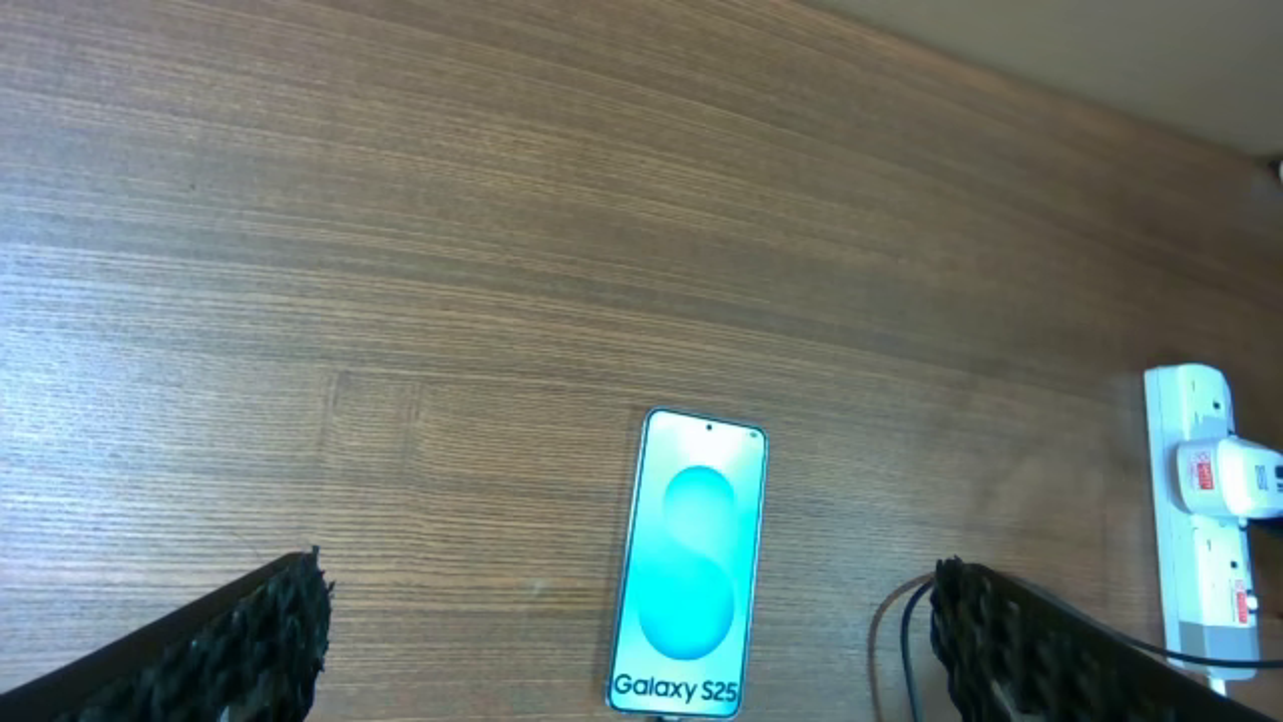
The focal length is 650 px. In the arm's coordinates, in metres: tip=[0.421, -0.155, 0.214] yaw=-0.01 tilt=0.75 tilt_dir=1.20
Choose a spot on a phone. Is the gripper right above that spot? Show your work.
Phone: at (678, 660)
Going straight down, the gripper lands at: (486, 537)
Gap right in the picture ≈ 0.095 m
Gap up in the picture ≈ -0.058 m
Picture right, in the arm's axes = (cos(yaw), sin(yaw)) = (cos(-0.01), sin(-0.01)) = (1.000, -0.010)
Picture up, in the arm's axes = (-sin(yaw), cos(yaw)) = (0.010, 1.000)
Move = gap right * picture right + gap up * picture up = 0.095 * (1.000, -0.010) + (-0.058) * (0.010, 1.000) = (0.094, -0.059) m
New position = tip + move = (0.421, -0.155) + (0.094, -0.059) = (0.515, -0.214) m
Distance to move = sqrt(0.094^2 + (-0.059)^2) = 0.111 m
Lined up (within 0.02 m)? 0.111 >= 0.02, so no
